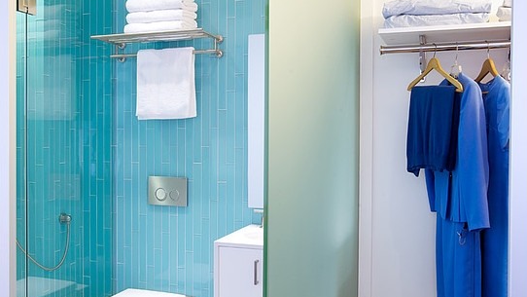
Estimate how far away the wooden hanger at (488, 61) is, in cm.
230.7
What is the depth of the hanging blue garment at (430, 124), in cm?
231.1
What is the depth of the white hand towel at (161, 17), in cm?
227.9
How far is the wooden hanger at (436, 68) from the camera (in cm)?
241.6
